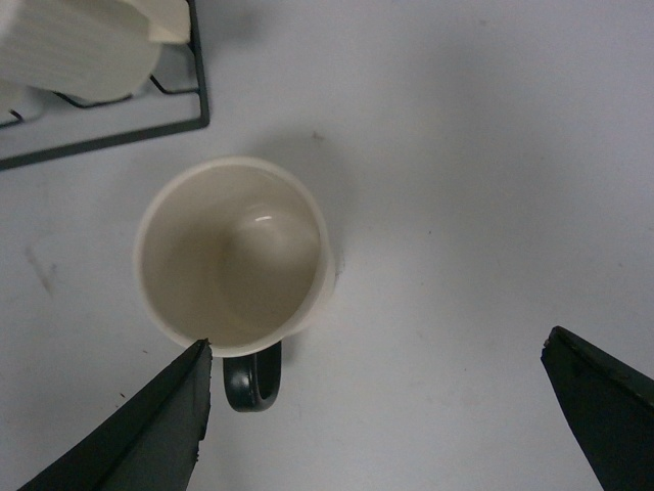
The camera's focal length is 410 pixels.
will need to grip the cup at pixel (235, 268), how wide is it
9.1 cm

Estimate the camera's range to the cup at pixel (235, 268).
27.6 cm

